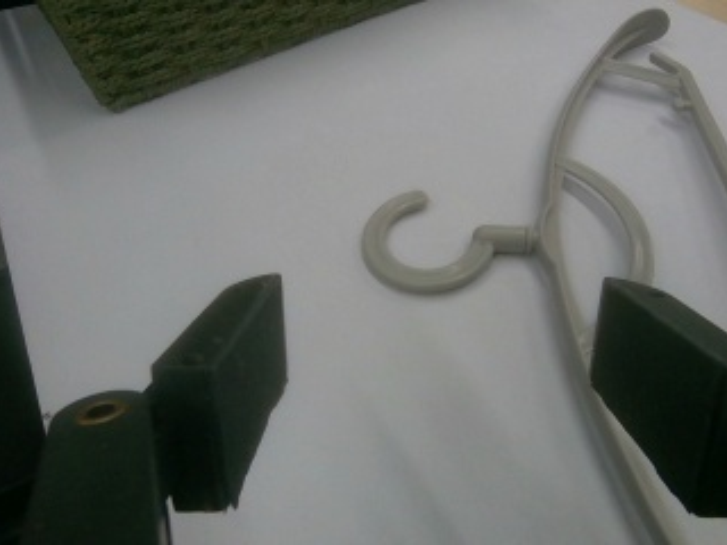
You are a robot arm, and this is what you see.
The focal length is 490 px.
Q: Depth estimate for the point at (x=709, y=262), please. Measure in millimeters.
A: Approximately 221 mm
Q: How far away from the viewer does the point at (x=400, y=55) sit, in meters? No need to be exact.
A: Approximately 0.35 m
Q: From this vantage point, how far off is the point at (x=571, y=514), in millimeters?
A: Approximately 162 mm
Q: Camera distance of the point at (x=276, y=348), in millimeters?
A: Approximately 97 mm
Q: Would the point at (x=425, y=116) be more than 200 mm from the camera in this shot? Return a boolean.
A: True
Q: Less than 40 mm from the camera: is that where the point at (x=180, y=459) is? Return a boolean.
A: False
